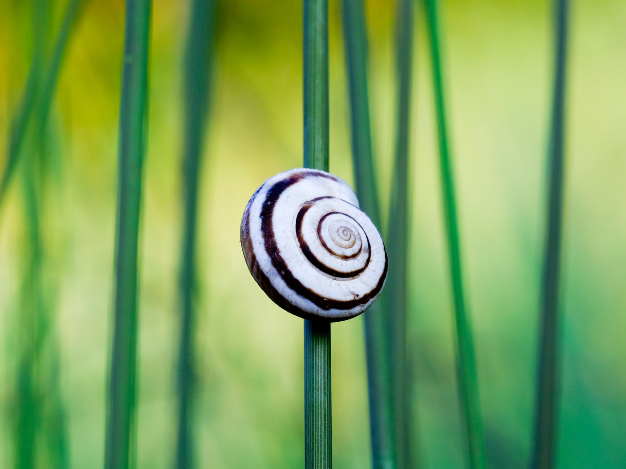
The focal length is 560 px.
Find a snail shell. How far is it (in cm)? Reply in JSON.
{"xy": [313, 246], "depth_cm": 5.8}
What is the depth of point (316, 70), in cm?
6.2
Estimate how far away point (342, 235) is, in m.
0.06
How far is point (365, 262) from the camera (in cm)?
6.0
